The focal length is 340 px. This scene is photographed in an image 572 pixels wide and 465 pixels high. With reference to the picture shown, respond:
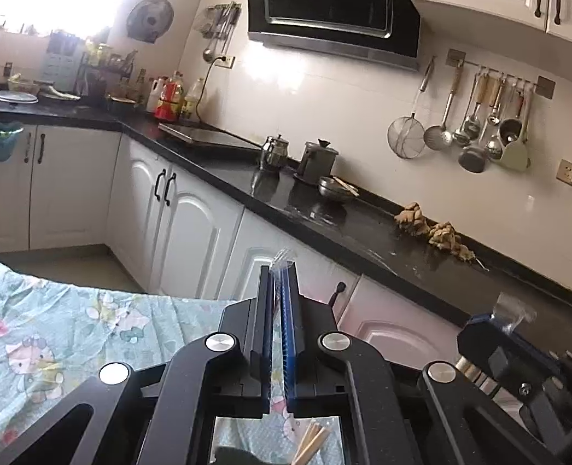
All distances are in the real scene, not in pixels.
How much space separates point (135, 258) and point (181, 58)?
1333mm

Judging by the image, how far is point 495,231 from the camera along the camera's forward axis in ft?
3.419

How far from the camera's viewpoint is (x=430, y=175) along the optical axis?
116.4 cm

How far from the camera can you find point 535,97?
2.895 feet

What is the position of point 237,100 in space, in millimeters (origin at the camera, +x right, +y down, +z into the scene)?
(-258, -698, 1680)

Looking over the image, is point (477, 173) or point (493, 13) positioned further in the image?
point (477, 173)

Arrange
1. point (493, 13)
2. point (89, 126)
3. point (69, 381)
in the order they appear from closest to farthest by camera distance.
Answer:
point (69, 381)
point (493, 13)
point (89, 126)

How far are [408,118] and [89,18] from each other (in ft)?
5.755

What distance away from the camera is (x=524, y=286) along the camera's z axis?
2.964 feet

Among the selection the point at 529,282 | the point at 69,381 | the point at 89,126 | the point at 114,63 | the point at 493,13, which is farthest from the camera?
the point at 114,63

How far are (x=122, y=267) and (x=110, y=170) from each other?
47.1 centimetres

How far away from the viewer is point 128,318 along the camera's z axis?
1.800 ft

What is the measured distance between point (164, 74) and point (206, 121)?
1.521 ft

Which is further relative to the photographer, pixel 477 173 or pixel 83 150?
pixel 83 150

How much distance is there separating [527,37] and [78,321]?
4.369 feet

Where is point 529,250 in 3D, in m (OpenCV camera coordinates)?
(0.863, 0.089, 0.972)

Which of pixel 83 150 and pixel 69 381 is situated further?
pixel 83 150

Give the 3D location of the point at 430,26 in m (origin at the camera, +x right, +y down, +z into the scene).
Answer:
(0.546, -0.737, 0.987)

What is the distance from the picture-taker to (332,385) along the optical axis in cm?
7.2

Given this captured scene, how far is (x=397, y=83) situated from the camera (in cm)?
118.5

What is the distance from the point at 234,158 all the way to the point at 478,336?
1266 mm

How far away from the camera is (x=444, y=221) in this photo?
3.784ft

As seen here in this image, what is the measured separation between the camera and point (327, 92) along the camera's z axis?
1374 mm
